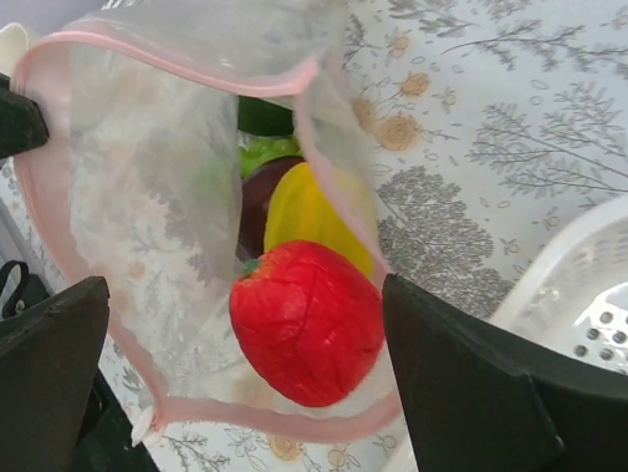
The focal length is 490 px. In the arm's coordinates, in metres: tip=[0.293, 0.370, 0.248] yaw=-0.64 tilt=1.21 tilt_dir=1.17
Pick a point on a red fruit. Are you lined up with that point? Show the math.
Red fruit: pixel (305, 311)
Where the gripper would land if lowered vertically: (305, 301)
Gap right in the image: about 0.000 m
Gap up in the image: about -0.004 m
Image right, in the arm's axes = (cos(yaw), sin(yaw)) = (cos(-0.64), sin(-0.64)) = (0.802, -0.597)
Image up, in the arm's axes = (-sin(yaw), cos(yaw)) = (0.597, 0.802)
Move = gap right * image right + gap up * image up = 0.000 * (0.802, -0.597) + (-0.004) * (0.597, 0.802) = (-0.002, -0.003) m
Target = tip + move = (0.293, 0.370) + (-0.002, -0.003) = (0.291, 0.367) m
Length of the move = sqrt((-0.002)^2 + (-0.003)^2) = 0.004 m
Lined up (within 0.02 m)? 0.004 < 0.02, so yes
